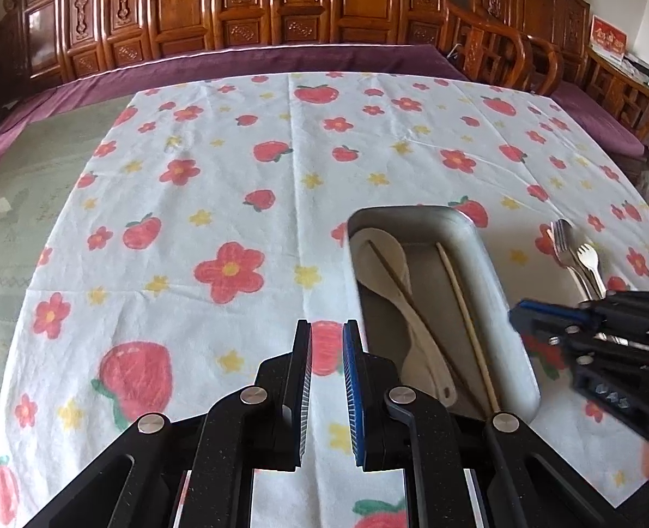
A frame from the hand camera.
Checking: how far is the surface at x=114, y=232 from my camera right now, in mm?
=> 337 millimetres
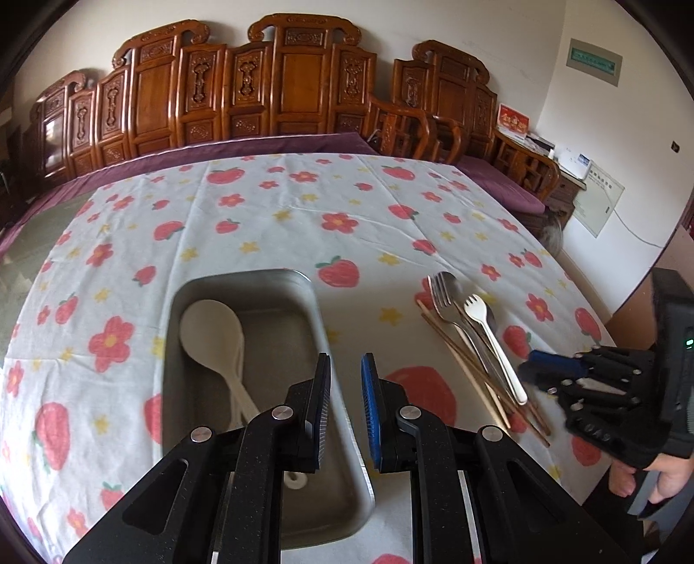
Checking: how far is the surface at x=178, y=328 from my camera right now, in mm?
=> 188 millimetres
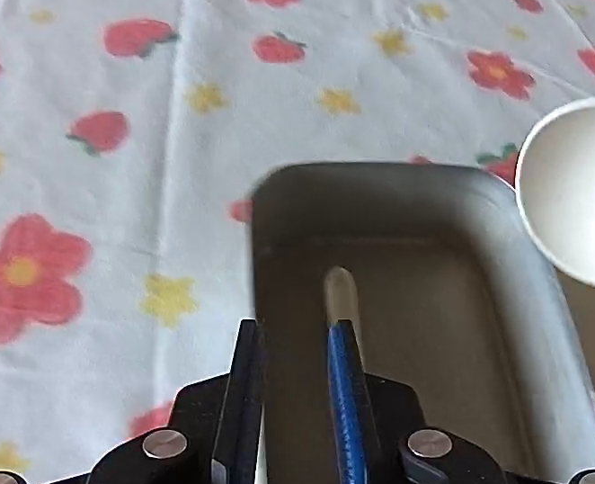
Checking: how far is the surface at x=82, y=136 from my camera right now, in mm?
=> 293 millimetres
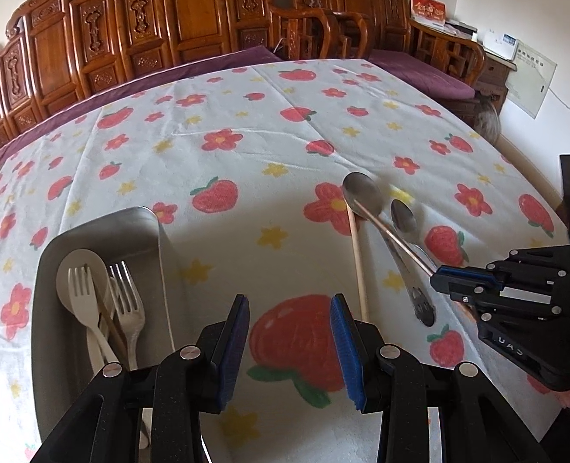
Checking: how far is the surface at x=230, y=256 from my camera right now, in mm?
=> 223 millimetres
